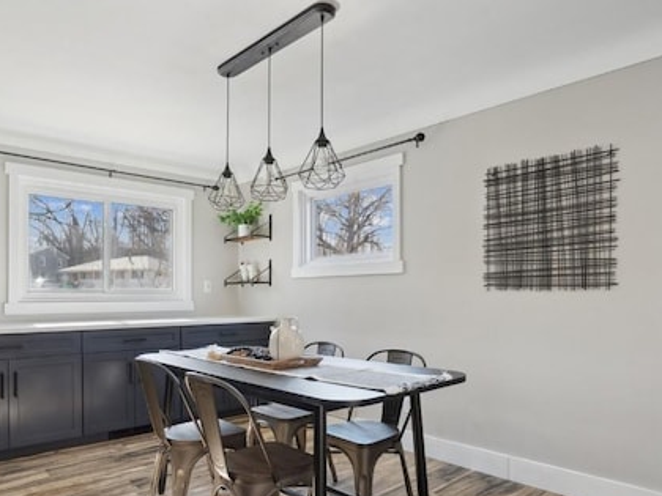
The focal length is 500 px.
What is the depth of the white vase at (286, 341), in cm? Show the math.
Edge pixels: (286, 318), (286, 359)
Real size ≈ 21.2 cm
Size in pixels = 359 − 318 = 41 px
Depth = focal length × real size / size in pixels = 500 × 21.2 / 41 = 258.5 cm
